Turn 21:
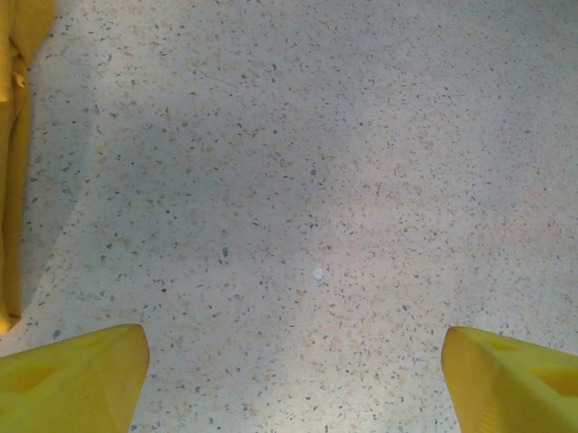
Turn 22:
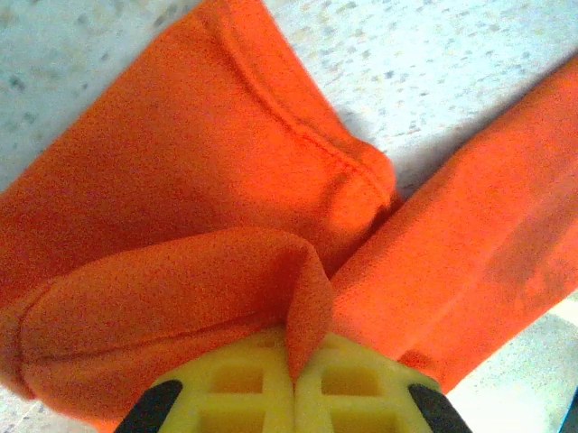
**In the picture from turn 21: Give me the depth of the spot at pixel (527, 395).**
It's roughly 2.4 in from the lens.

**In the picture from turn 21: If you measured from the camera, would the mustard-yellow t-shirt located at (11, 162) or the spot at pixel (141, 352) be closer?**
the spot at pixel (141, 352)

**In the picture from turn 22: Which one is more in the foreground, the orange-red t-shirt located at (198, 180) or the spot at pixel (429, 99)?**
Closer: the orange-red t-shirt located at (198, 180)

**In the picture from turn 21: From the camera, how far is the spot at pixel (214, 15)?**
Roughly 9.8 in from the viewpoint.

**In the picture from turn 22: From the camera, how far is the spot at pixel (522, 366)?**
Looks like 13.8 in.

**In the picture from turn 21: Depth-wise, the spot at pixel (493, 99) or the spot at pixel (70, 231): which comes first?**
It's the spot at pixel (70, 231).

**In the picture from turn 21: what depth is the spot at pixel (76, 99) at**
Close to 8.0 in.

